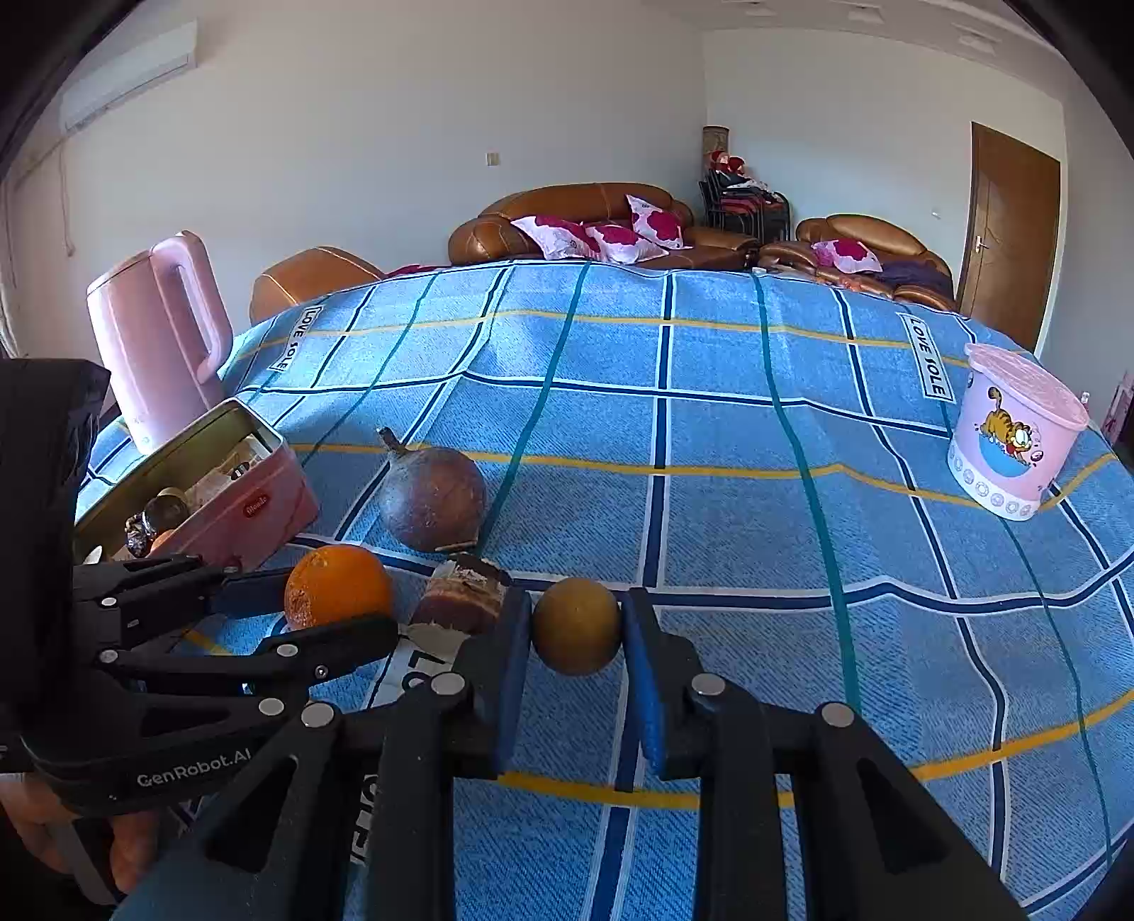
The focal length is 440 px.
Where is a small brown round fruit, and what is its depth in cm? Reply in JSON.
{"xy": [576, 624], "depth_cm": 11.0}
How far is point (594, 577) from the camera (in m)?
0.175
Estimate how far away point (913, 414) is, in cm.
25.0
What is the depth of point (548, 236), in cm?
199.7
